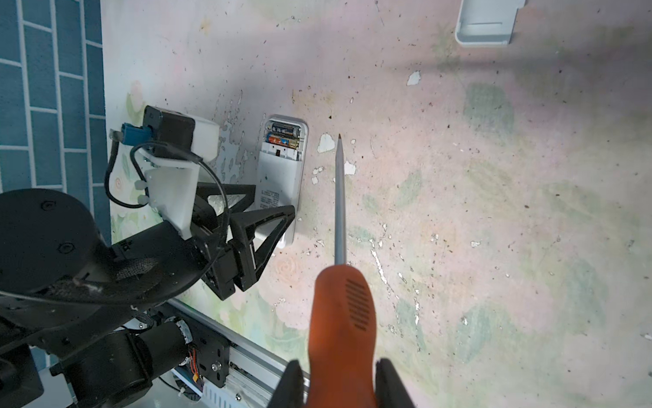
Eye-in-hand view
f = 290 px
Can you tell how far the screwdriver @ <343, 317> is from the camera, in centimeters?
8.4 centimeters
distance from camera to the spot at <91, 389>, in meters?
0.329 meters
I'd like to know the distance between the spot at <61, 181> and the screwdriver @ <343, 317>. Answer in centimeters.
69.4 centimeters
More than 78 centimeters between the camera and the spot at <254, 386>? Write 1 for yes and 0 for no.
0
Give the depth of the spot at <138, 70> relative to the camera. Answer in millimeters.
479 millimeters
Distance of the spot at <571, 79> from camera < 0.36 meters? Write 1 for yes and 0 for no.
1
